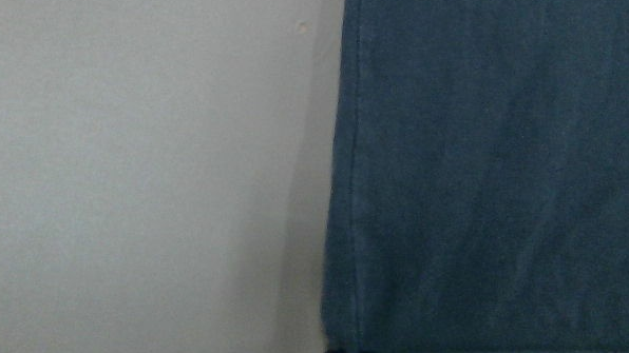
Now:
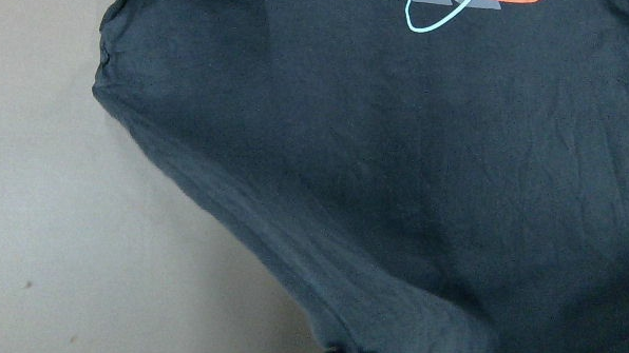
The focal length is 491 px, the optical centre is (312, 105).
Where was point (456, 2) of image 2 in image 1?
out of view
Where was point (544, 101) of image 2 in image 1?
out of view
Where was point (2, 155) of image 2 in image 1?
out of view
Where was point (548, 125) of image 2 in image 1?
out of view
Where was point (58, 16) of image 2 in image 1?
out of view
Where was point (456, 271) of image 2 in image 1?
out of view
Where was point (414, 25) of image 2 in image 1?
out of view
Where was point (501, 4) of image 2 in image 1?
out of view
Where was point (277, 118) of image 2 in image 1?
out of view
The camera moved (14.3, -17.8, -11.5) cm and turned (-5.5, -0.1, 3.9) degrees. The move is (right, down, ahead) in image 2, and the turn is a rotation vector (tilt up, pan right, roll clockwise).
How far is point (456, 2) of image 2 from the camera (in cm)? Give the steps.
Match in image 1: out of view, so can't triangulate
Depth by eye ≈ 40.3 cm
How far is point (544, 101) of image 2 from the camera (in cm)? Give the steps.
Match in image 1: out of view, so can't triangulate
Depth by eye ≈ 40.1 cm
